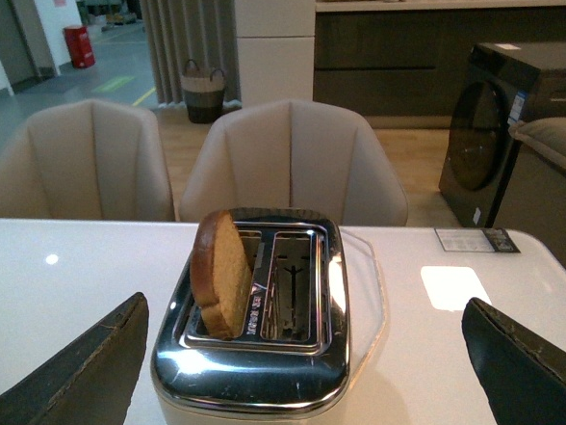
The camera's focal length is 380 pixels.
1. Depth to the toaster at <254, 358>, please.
28 centimeters
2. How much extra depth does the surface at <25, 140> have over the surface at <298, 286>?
48 centimeters
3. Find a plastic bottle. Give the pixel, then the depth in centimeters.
no plastic bottle in view
